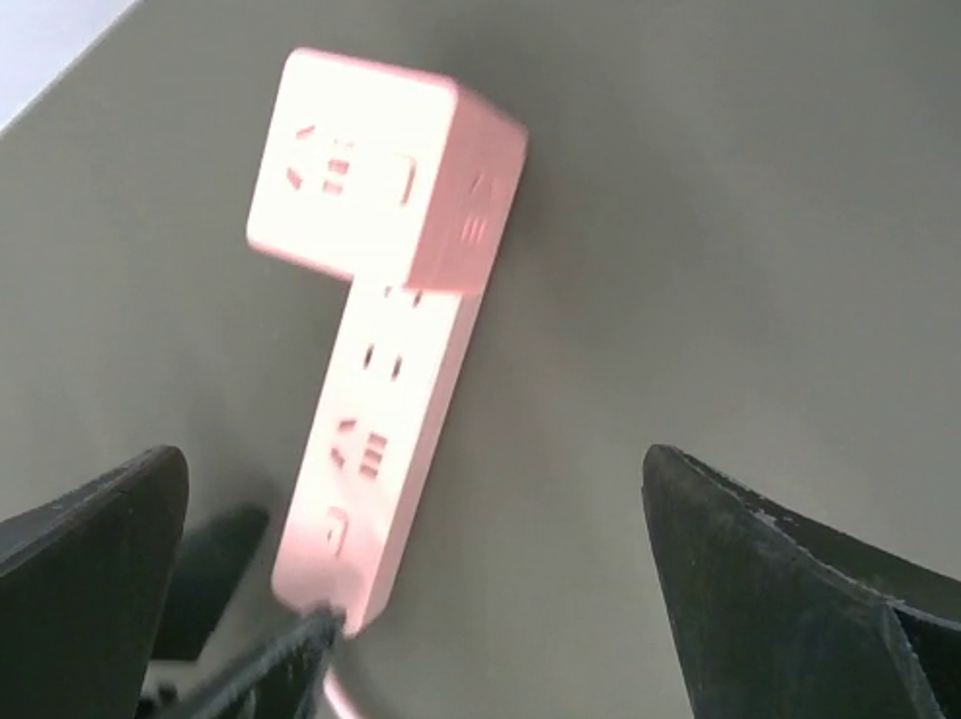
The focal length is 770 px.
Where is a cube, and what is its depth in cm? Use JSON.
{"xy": [390, 166], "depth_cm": 21.4}
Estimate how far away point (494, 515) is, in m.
0.299
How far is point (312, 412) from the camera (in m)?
0.331
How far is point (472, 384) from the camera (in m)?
0.300
